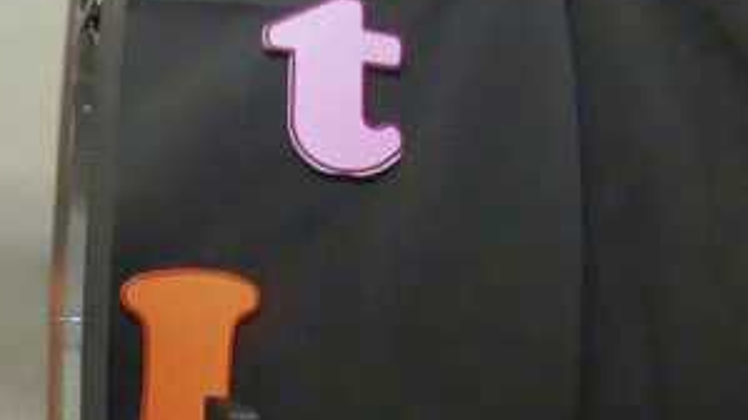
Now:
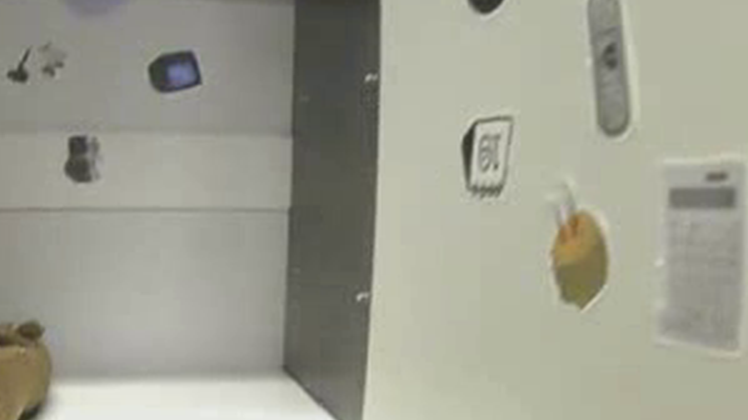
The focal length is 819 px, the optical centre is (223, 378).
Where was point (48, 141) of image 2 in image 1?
out of view
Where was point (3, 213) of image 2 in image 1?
out of view
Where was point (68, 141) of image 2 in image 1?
out of view
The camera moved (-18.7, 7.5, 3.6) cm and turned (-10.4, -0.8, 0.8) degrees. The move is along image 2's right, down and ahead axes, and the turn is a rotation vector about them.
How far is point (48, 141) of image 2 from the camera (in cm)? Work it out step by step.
Same point in image 1: out of view, so can't triangulate
Depth ≈ 65.2 cm
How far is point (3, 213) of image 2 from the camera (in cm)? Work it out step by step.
Same point in image 1: out of view, so can't triangulate
Depth ≈ 66.0 cm
